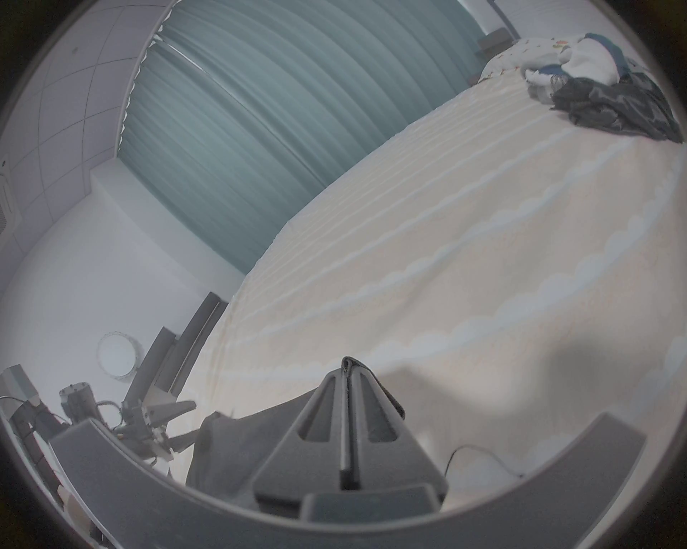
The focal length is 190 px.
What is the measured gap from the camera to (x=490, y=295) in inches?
3.79

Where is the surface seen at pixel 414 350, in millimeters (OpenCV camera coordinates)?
(47, 49, 112)

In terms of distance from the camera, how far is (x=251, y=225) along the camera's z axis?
1.762 metres

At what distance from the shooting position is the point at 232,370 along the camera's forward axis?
0.961 feet

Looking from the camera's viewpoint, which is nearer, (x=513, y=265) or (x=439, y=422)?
(x=439, y=422)

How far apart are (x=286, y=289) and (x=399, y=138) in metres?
0.778

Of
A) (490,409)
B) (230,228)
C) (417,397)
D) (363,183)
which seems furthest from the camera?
(230,228)

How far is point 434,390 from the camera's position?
0.285ft

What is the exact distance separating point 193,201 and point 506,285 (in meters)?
2.446

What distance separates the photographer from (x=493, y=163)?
163 mm

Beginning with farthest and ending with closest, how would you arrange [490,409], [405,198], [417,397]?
[405,198] → [417,397] → [490,409]

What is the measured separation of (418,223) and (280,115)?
1.507m

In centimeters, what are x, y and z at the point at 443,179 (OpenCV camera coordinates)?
(13.9, -13.3, 22.1)

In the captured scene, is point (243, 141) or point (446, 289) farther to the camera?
point (243, 141)

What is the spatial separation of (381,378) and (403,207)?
22.0 cm

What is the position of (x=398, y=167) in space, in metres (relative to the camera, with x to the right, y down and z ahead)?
(0.129, -0.248, 0.384)

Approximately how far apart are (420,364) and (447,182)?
0.224 metres

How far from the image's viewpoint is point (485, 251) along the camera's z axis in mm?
116

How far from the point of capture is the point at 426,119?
605 millimetres

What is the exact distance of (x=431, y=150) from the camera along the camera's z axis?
1.056ft

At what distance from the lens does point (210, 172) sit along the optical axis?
4.524 feet

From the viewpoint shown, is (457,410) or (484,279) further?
(484,279)

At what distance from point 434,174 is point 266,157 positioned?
1.526 m
